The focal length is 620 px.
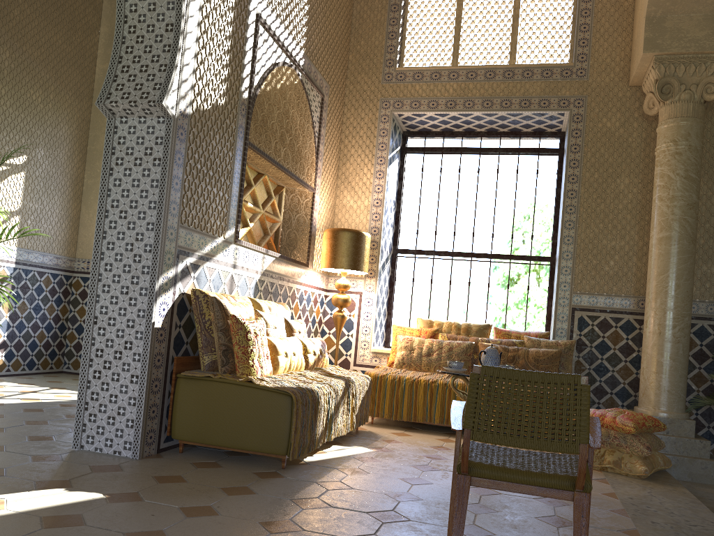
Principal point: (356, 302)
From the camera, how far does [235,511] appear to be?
14.1ft

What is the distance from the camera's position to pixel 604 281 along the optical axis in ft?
30.4

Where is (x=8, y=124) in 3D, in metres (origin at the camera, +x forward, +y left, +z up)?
(10.05, 5.67, 2.89)

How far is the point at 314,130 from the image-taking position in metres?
9.18

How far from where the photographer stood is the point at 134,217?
18.6ft

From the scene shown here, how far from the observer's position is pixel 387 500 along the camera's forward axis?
4904mm

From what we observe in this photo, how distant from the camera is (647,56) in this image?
8.35m

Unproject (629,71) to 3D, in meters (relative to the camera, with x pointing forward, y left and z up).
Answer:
(9.37, -4.13, 3.50)

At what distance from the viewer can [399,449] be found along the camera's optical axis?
278 inches

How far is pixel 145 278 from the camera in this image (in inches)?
220

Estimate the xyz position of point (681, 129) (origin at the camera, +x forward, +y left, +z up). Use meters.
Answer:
(8.28, -4.35, 2.32)

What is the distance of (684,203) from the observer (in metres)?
8.21

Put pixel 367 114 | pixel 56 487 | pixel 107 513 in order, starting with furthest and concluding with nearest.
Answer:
1. pixel 367 114
2. pixel 56 487
3. pixel 107 513

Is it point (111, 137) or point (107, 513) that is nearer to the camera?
point (107, 513)

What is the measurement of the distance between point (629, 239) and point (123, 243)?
7177mm

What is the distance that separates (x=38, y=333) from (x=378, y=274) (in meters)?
6.17

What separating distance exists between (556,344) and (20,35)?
32.4 ft

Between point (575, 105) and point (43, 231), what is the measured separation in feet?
30.2

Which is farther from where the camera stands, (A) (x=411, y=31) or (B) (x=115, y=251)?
(A) (x=411, y=31)

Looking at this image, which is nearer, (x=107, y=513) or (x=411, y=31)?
(x=107, y=513)

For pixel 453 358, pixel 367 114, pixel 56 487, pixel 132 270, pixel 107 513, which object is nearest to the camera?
pixel 107 513

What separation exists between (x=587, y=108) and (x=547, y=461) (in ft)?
24.3

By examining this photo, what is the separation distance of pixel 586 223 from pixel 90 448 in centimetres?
744
